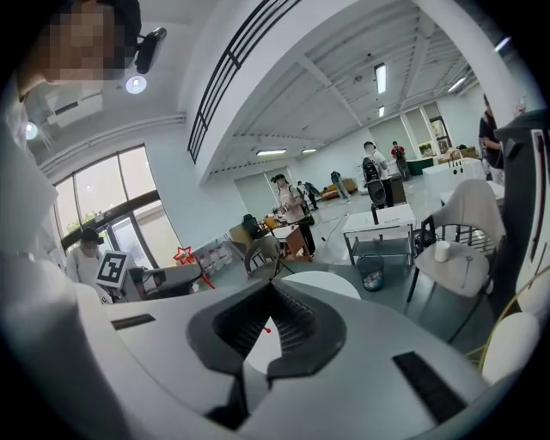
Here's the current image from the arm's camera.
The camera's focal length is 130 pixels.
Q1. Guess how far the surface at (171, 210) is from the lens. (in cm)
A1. 326.8 cm

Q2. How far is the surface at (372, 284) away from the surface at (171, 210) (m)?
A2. 4.617 m

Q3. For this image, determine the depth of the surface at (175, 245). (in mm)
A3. 3373 mm

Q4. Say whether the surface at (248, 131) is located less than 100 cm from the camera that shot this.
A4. no

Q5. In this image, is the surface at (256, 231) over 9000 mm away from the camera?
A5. no

